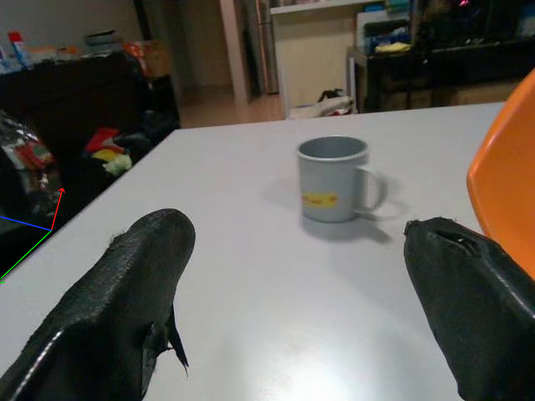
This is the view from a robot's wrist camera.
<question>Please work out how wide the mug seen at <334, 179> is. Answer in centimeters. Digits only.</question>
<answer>8.1</answer>
